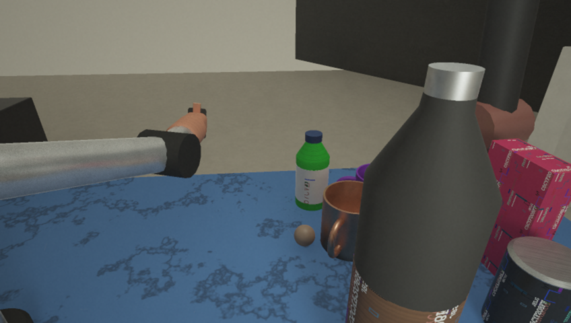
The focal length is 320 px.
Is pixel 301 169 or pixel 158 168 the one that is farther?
pixel 301 169

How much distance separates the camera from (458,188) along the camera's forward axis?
0.602 ft

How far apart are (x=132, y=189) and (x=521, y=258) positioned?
0.645 m

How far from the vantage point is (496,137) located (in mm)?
491

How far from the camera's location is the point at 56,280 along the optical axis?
17.29 inches

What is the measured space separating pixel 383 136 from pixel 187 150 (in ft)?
7.308

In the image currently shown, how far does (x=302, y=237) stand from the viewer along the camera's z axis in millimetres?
482

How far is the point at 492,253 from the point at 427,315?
0.298 m

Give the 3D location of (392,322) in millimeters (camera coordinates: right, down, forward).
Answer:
(78, 118, 232)

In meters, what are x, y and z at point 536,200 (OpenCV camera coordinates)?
(0.295, 0.045, 0.373)

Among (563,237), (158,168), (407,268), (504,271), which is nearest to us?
(407,268)

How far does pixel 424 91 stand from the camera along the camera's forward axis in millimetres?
195

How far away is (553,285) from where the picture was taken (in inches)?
11.82

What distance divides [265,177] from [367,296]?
46.8cm

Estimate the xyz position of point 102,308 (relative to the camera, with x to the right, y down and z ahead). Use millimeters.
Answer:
(-230, 185, 400)

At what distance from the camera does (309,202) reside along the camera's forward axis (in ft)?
1.891

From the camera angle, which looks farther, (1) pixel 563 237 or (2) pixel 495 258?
(1) pixel 563 237

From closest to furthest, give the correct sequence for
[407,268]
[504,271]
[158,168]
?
[407,268] < [504,271] < [158,168]

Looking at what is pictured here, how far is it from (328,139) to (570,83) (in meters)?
1.408

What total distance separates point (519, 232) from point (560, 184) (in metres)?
0.077

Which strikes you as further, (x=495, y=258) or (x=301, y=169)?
(x=301, y=169)

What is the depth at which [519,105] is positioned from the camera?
0.514 meters

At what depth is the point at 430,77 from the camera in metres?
0.187
